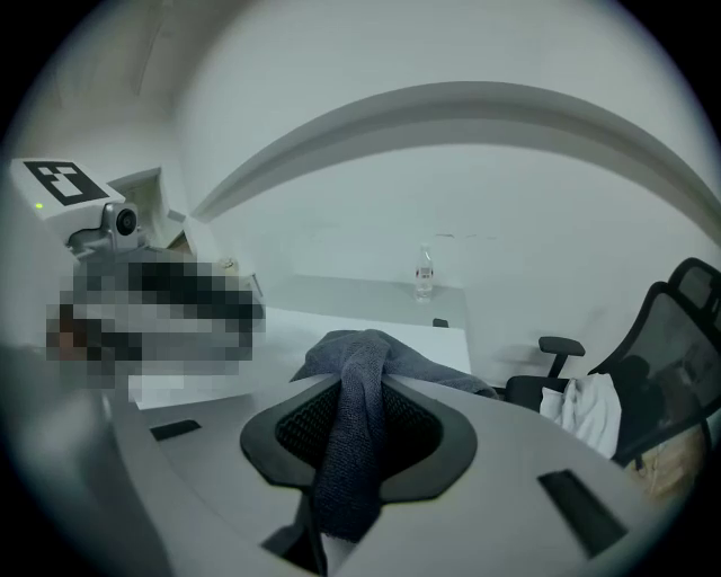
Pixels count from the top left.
Input: Which of these is closer to the viewer: the cloth at x=372, y=347 or the spot at x=424, y=307?
Output: Going with the cloth at x=372, y=347.
Input: For the log: distance between the spot at x=332, y=254 and the cloth at x=372, y=347?
Output: The distance is about 0.842 m.
Input: In terms of depth, which comes first from the camera: the spot at x=332, y=254 or the spot at x=326, y=413?
Output: The spot at x=326, y=413 is in front.
Input: From this vantage point, how far off is the spot at x=256, y=247?
Output: That's 1.196 m.
Input: Check whether the distance from the camera to the spot at x=409, y=266 exceeds 0.3 m.
Output: Yes
Input: How far into the scene is the spot at x=455, y=291, counting from the camera?
Output: It's about 0.669 m away.
Input: What's the range from the camera to the spot at x=435, y=307?
Output: That's 0.603 m.
